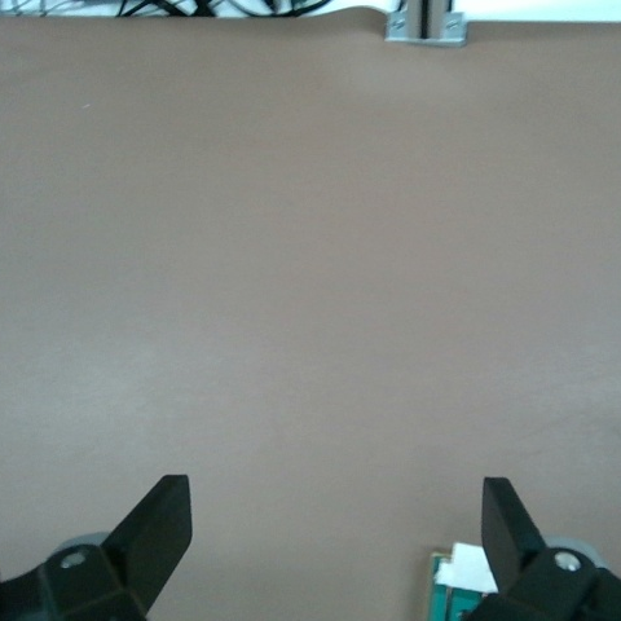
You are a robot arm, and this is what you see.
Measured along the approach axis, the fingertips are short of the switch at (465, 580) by 14.6 cm.
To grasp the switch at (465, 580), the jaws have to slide right.
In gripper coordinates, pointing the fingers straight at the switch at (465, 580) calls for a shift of 7.3 cm right and 12.1 cm down.
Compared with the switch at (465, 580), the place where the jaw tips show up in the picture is higher.
